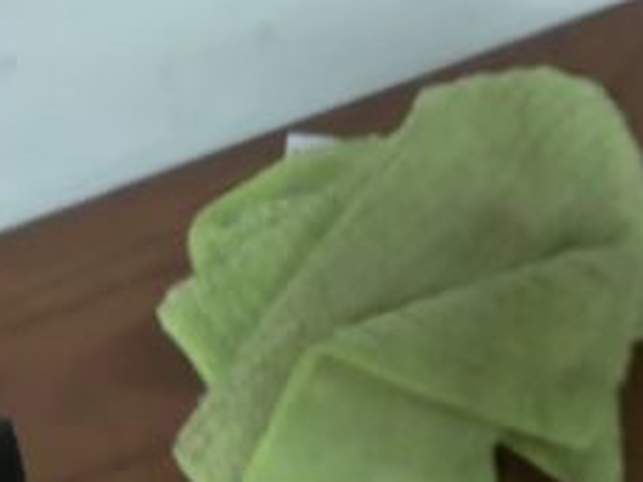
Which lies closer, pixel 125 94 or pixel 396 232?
pixel 396 232

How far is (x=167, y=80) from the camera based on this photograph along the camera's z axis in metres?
0.370

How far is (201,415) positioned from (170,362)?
0.101 feet

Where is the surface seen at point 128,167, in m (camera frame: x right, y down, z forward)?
(-0.077, -0.031, 0.390)

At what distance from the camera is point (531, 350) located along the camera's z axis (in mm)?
260

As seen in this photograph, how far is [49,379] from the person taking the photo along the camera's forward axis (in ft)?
1.084

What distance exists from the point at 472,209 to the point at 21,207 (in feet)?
0.617

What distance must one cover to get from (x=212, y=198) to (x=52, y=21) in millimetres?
87

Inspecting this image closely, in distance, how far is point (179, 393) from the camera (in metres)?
0.317

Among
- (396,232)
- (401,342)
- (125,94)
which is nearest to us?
(401,342)

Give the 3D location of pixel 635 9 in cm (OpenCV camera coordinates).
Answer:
(13.7, -10.0, 37.7)

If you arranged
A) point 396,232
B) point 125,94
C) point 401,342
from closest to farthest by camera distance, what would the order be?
1. point 401,342
2. point 396,232
3. point 125,94

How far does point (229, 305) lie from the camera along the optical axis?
0.320 metres

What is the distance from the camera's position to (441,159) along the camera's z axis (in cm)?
31.0

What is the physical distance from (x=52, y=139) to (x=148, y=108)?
38 millimetres

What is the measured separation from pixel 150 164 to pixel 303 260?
0.342 ft

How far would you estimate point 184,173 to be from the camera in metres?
0.376

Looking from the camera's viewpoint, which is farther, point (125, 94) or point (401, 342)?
point (125, 94)

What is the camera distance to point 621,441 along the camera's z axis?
274 mm

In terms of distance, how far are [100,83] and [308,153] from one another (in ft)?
0.278

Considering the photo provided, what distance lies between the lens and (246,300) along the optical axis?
318 mm

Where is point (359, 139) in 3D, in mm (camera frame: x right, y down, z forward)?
(16, -41, 372)
